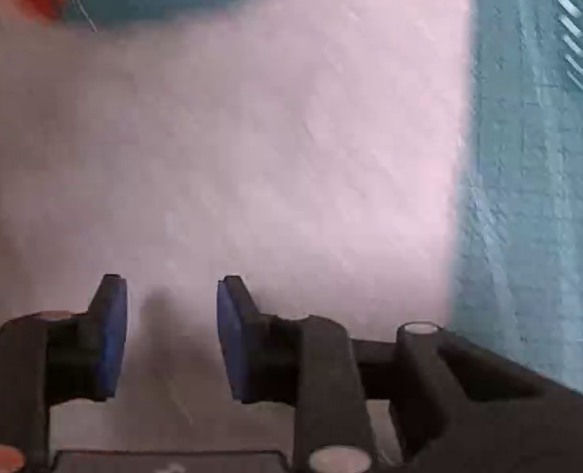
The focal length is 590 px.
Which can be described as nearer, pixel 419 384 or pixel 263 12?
pixel 419 384

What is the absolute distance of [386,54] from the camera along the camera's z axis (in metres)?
0.231

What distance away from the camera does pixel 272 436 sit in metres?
0.210

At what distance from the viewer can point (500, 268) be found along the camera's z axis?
0.748 feet

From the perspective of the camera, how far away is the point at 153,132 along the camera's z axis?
236mm

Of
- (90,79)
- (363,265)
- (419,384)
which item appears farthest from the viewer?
(90,79)

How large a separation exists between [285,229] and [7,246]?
118 mm

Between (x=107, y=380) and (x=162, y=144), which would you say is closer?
(x=107, y=380)

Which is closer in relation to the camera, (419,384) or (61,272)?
(419,384)

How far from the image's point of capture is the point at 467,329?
0.735ft

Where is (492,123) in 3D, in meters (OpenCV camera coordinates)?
(0.088, -0.045, 0.241)

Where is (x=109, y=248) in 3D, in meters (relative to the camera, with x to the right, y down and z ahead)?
(-0.071, 0.005, 0.225)

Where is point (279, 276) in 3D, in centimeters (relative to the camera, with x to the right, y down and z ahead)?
(-0.4, 1.5, 21.9)

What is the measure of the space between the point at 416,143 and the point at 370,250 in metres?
0.045

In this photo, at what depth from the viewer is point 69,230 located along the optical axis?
22.9 cm

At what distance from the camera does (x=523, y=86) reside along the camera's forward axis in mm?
244

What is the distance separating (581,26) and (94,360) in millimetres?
261

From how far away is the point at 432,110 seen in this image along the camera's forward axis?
0.743 ft

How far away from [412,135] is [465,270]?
0.187 feet

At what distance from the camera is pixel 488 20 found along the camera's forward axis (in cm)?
25.3

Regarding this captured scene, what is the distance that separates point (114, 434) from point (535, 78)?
23.0cm

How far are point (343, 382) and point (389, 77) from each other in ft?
0.566

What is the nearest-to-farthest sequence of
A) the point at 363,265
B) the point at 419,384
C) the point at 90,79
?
1. the point at 419,384
2. the point at 363,265
3. the point at 90,79
